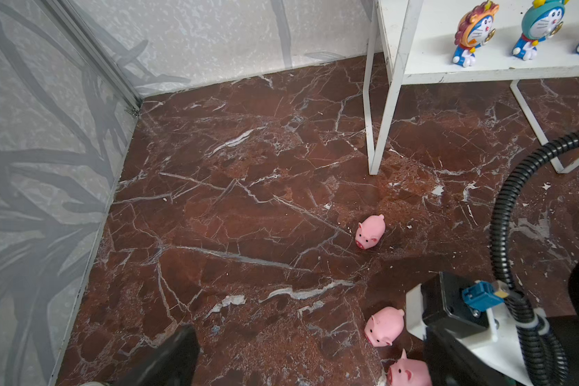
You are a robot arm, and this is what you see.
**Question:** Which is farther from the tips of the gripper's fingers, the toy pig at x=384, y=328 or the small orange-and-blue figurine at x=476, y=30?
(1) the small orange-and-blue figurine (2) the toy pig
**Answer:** (1)

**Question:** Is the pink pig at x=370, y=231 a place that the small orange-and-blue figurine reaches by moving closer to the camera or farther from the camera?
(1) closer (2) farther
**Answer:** (2)

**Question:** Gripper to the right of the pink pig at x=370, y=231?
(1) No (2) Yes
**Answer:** (1)

